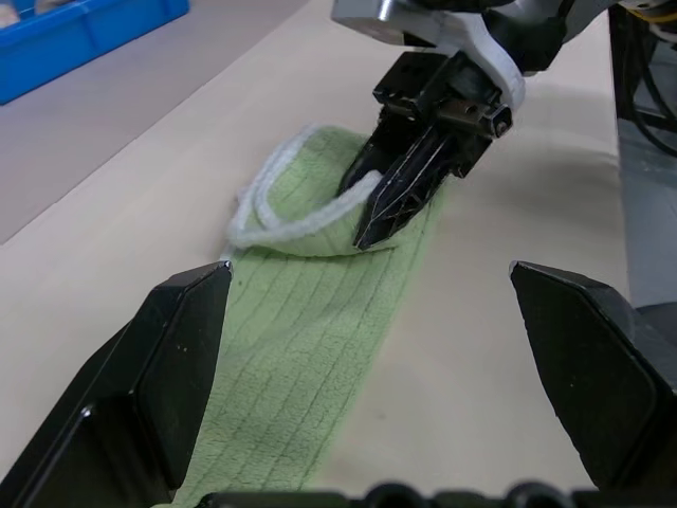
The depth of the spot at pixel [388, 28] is 18.5 cm.
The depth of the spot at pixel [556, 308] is 8.4 cm.
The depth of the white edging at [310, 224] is 22.8 cm.
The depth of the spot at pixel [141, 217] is 28.2 cm.
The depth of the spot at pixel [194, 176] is 31.0 cm.
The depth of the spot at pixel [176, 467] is 6.9 cm.
